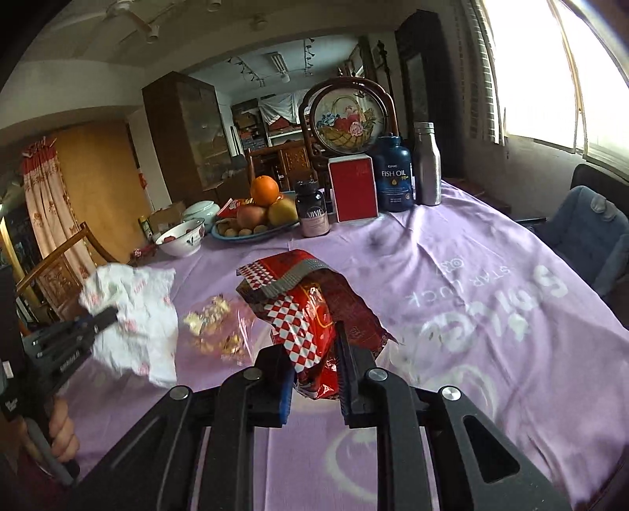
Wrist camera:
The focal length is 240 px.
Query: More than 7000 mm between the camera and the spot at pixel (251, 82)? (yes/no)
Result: No.
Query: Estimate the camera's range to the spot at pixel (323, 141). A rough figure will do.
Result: About 58 cm from the camera.
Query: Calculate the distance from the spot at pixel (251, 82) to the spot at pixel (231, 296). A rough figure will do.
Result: About 471 cm apart.
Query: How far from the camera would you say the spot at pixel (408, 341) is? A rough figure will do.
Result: Looks like 24 cm.
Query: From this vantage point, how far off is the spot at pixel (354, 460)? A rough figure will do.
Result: 15 cm from the camera.
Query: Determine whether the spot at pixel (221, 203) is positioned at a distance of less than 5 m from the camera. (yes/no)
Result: Yes.
